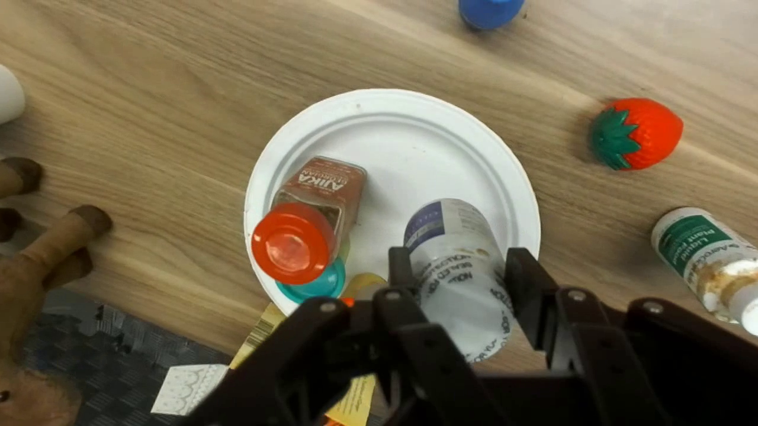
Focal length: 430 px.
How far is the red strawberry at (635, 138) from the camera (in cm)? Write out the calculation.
True span ≈ 4.1 cm
Edge pixels: (634, 170), (638, 98)
Span in the image = √((638 − 634)² + (170 − 98)²) = 72 px
Distance = focal length × true span ÷ span in the image = 430 × 4.1 ÷ 72 = 24.5 cm
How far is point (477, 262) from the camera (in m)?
0.159
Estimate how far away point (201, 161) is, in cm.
33.9
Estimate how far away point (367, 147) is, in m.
0.313
